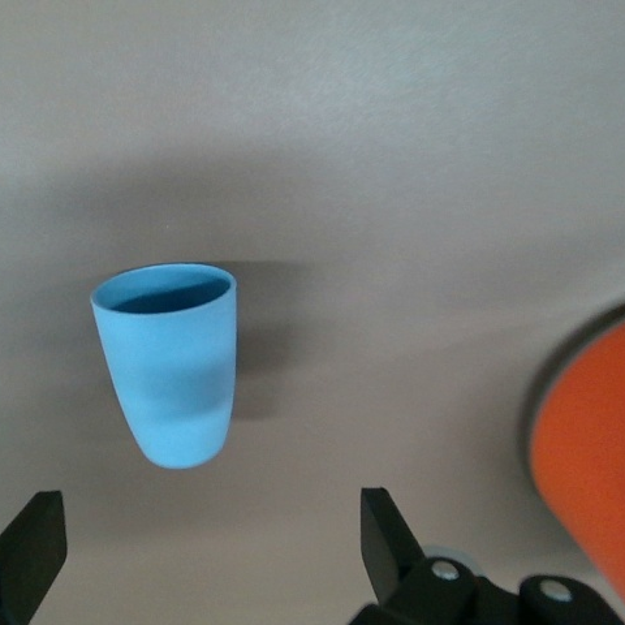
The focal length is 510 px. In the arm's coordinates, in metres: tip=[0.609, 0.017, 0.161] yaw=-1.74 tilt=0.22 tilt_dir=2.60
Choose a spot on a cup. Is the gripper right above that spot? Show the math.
Cup: pixel (171, 367)
Going straight down, the gripper lands at: (247, 327)
Error right in the image ~ -0.034 m
Error up in the image ~ 0.003 m
Image right, in the arm's axes = (cos(yaw), sin(yaw)) = (cos(-1.74), sin(-1.74)) = (-0.168, -0.986)
Image up, in the arm's axes = (-sin(yaw), cos(yaw)) = (0.986, -0.168)
Move = error right * image right + error up * image up = -0.034 * (-0.168, -0.986) + 0.003 * (0.986, -0.168) = (0.009, 0.033) m
New position = tip + move = (0.609, 0.017) + (0.009, 0.033) = (0.618, 0.050) m
Length of the move = sqrt(0.009**2 + 0.033**2) = 0.034 m
Lined up (within 0.02 m)? 0.034 >= 0.02, so no
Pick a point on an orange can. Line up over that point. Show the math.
Orange can: pixel (602, 482)
Going straight down, the gripper lands at: (247, 327)
Error right in the image ~ 0.184 m
Error up in the image ~ -0.054 m
Image right, in the arm's axes = (cos(yaw), sin(yaw)) = (cos(-1.74), sin(-1.74)) = (-0.168, -0.986)
Image up, in the arm's axes = (-sin(yaw), cos(yaw)) = (0.986, -0.168)
Move = error right * image right + error up * image up = 0.184 * (-0.168, -0.986) + (-0.054) * (0.986, -0.168) = (-0.084, -0.172) m
New position = tip + move = (0.609, 0.017) + (-0.084, -0.172) = (0.525, -0.155) m
Length of the move = sqrt((-0.084)**2 + (-0.172)**2) = 0.191 m
Lined up to begin with (within 0.02 m)? 0.191 >= 0.02, so no
